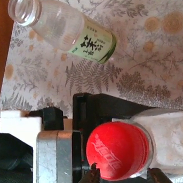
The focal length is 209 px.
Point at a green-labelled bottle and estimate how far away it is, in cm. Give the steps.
Location: (65, 28)
Edge pixels: (49, 43), (72, 7)
Span in the image = √((72 - 49)² + (43 - 7)²) = 43 px
True span ≈ 6.0 cm
Depth = focal length × true span / span in the image = 209 × 6.0 / 43 = 29.2 cm
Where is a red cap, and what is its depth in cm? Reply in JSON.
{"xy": [117, 150], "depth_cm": 10.6}
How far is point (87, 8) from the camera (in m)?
0.455
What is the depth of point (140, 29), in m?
0.380
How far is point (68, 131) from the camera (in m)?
0.138
